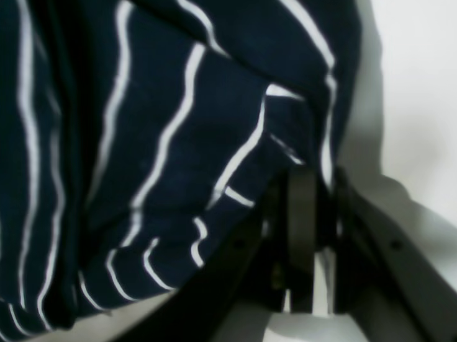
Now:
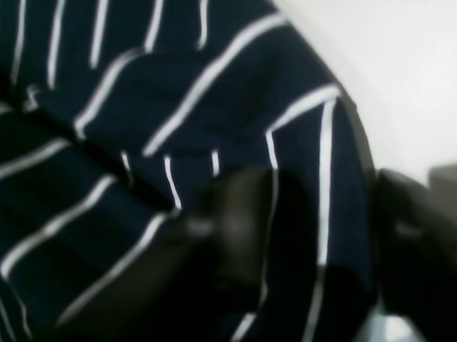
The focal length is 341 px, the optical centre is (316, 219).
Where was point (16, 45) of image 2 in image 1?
out of view
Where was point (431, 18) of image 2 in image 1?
out of view
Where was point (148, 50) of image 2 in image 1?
out of view
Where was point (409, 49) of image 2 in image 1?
out of view
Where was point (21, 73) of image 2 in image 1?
out of view
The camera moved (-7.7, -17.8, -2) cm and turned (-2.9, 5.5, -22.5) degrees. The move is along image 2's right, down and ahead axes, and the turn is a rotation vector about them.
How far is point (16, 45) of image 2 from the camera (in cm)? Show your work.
In image 1: out of view, so can't triangulate
Estimated depth ~ 15.1 cm
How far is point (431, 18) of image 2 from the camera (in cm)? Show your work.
In image 1: out of view, so can't triangulate
Estimated depth ~ 9.7 cm
